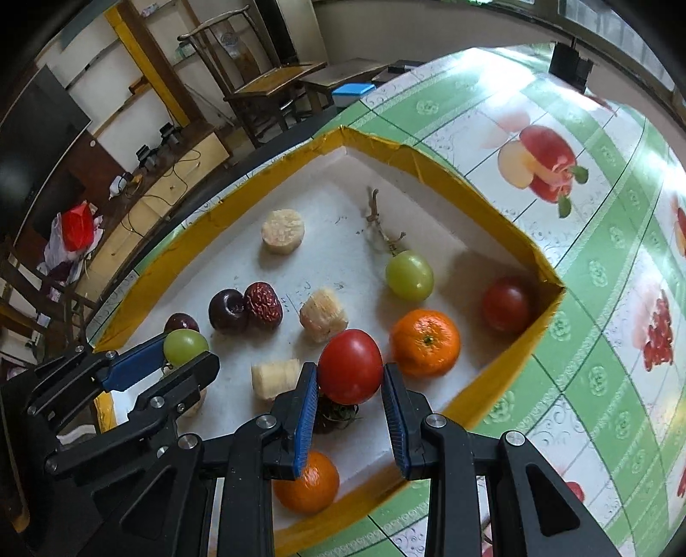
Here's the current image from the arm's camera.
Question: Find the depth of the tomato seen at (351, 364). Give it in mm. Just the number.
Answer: 110

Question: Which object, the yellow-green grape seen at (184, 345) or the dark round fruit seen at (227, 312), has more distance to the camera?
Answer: dark round fruit

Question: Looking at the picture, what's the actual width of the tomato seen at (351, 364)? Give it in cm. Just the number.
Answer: 2.9

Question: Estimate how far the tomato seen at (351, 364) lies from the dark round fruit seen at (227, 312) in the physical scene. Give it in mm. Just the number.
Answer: 84

